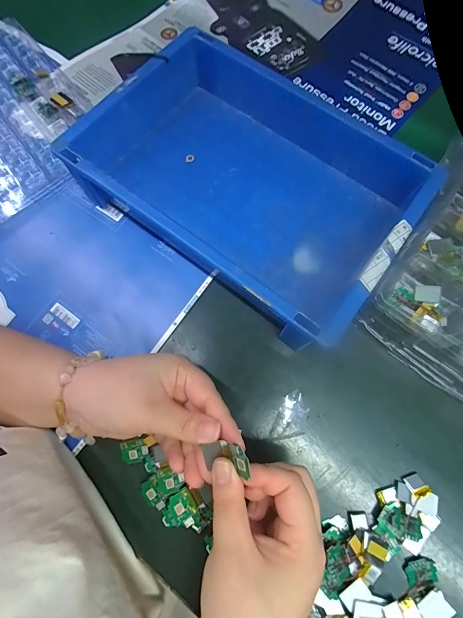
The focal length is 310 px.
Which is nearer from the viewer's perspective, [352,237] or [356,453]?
[356,453]

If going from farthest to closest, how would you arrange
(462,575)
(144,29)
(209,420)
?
(144,29), (462,575), (209,420)

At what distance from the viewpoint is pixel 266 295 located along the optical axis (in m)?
0.244

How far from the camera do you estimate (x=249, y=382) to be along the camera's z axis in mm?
296

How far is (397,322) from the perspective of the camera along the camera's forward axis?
25.8cm

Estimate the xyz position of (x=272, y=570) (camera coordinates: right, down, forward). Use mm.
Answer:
(23, 149, 179)

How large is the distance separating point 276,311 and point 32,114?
375mm

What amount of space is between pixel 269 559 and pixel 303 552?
20 millimetres

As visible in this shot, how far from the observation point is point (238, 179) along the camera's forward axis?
341 millimetres

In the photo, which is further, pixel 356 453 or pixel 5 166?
pixel 5 166

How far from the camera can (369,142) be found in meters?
0.314

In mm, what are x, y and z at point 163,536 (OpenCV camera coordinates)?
(-59, 197, 270)

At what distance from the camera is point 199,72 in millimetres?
356

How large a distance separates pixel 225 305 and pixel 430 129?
0.343m

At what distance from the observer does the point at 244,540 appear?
0.186m

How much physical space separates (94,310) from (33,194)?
15.1 cm

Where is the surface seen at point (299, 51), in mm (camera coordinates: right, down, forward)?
(93, -352, 426)

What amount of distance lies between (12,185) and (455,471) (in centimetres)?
52.5

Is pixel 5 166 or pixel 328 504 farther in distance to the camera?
pixel 5 166

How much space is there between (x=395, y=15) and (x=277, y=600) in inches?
25.73

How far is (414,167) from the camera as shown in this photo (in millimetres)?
310

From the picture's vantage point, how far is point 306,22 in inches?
17.31

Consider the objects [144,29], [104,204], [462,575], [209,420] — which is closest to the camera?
[209,420]
